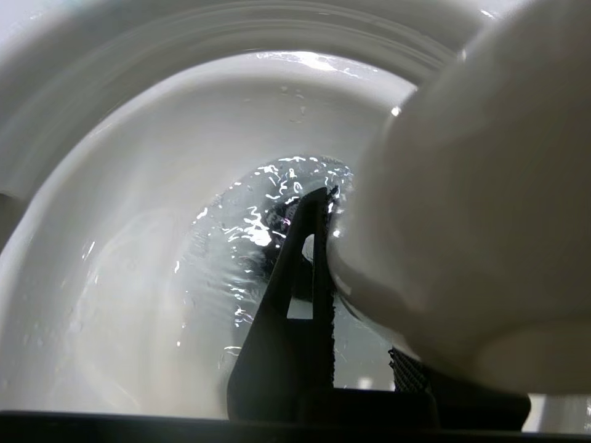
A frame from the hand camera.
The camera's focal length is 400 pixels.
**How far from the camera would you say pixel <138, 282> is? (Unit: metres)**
It's about 0.264 metres away.

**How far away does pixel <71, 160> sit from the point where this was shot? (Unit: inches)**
Roughly 7.9 inches.

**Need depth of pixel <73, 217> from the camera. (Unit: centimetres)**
About 21.8 centimetres.

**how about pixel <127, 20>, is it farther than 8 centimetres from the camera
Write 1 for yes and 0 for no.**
1

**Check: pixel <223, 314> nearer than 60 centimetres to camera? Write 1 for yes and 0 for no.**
1

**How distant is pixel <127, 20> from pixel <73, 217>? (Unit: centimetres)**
My estimate is 11.0 centimetres.

